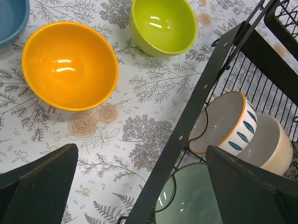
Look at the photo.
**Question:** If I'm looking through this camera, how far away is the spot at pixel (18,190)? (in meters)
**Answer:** 0.078 meters

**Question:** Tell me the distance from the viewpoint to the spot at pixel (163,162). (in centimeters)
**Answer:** 30.5 centimeters

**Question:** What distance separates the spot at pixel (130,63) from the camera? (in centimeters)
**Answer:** 36.2 centimeters

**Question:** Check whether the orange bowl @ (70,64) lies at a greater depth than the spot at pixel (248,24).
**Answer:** No

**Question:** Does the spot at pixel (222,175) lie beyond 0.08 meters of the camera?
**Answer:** Yes

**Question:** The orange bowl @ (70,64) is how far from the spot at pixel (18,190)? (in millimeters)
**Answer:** 241 millimeters

